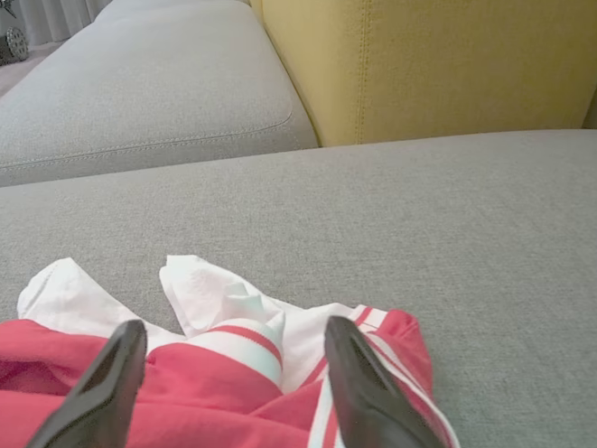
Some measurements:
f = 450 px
[request] How far from the camera would you say the spot at pixel (213, 386) is? Give it in cm. Roughly is fine.
[reply] 15 cm
[request] Estimate the camera's range to the spot at pixel (181, 224). Give it in cm. Roughly is fine.
[reply] 31 cm
[request] Camera distance of the spot at pixel (126, 70)? Give it in cm. Roughly is fine.
[reply] 77 cm
